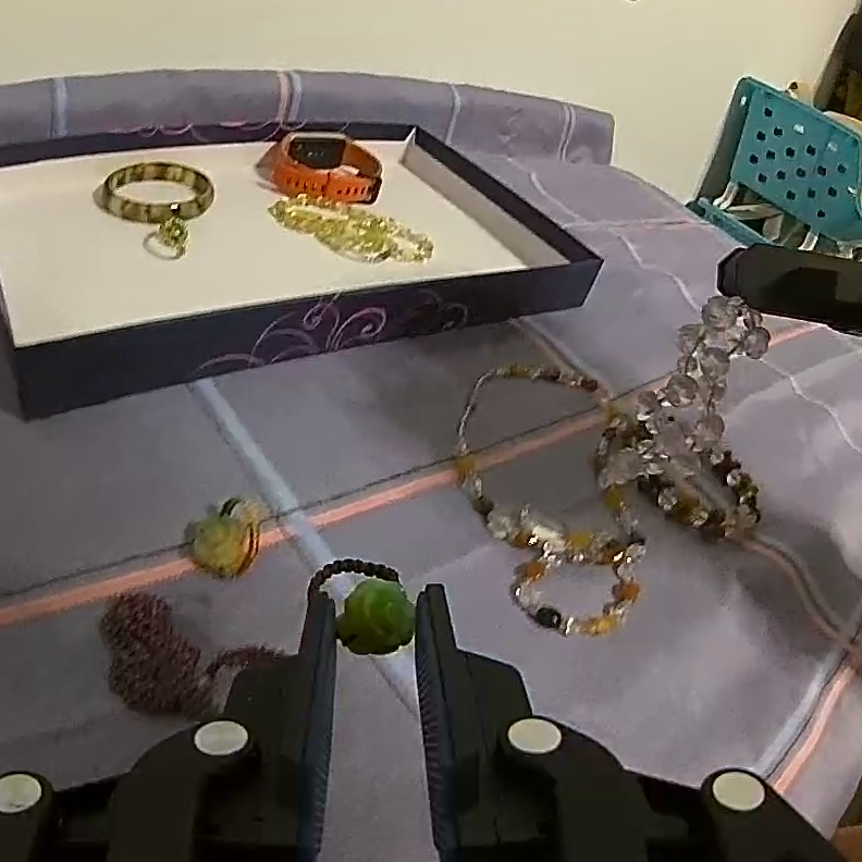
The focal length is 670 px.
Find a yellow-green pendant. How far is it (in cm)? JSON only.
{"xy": [224, 539], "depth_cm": 19.5}
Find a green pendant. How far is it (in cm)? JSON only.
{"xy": [374, 615], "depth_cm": 12.3}
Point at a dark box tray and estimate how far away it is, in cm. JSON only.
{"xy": [260, 337], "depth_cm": 24.7}
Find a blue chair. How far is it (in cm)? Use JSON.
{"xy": [799, 158], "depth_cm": 75.4}
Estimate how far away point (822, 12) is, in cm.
76.4
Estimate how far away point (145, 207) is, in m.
0.31
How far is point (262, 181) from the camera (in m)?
0.38
